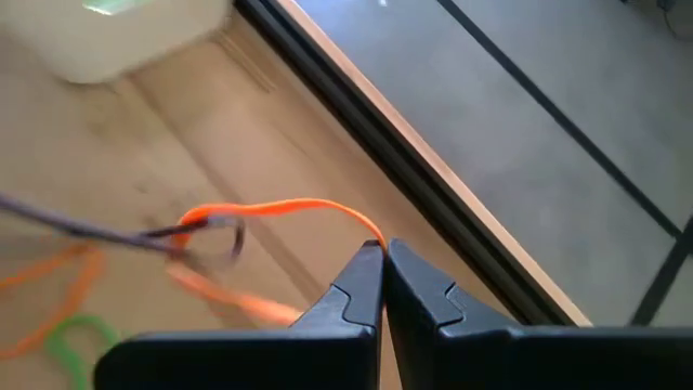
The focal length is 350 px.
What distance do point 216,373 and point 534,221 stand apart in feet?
4.763

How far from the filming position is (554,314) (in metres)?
0.227

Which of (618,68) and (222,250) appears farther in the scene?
(618,68)

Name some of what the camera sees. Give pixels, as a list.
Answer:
- orange band (284, 208)

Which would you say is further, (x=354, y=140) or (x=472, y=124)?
(x=472, y=124)

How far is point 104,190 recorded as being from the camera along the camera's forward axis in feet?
0.662

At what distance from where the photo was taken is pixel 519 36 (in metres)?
1.644

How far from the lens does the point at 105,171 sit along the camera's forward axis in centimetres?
20.5

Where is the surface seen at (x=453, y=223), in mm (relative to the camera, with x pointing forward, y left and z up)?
(232, -66, -18)

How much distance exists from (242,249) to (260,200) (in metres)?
0.033

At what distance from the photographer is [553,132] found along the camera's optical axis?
4.890 ft

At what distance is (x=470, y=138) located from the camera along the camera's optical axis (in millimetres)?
1370

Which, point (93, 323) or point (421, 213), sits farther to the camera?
point (421, 213)

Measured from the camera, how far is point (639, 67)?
179.3cm

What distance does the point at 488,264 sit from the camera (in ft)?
0.757

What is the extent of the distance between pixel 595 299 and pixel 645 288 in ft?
0.853

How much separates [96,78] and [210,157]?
0.276 ft

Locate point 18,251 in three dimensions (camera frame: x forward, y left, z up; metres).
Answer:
(0.182, 0.175, -0.029)
